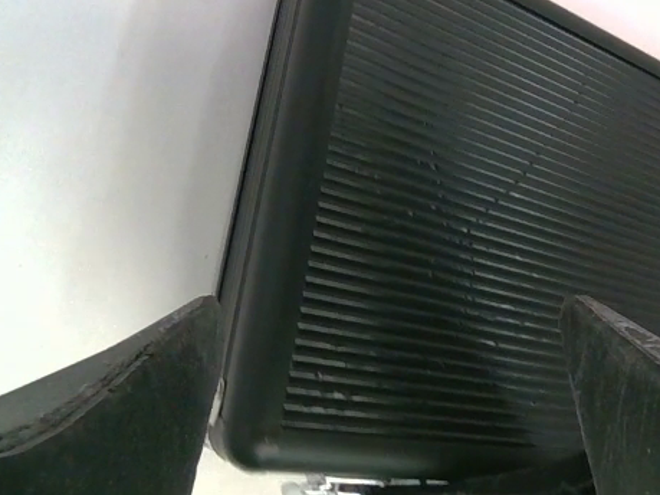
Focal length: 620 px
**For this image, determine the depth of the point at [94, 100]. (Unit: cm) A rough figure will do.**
The camera is 24 cm from the point at [94, 100].

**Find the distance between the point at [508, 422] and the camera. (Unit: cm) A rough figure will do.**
Roughly 23 cm.

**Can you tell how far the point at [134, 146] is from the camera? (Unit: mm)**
246 mm.

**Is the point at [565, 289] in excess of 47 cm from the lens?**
no

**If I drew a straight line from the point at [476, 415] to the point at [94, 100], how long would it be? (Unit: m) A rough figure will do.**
Looks like 0.19 m.

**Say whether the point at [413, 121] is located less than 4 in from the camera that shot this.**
no

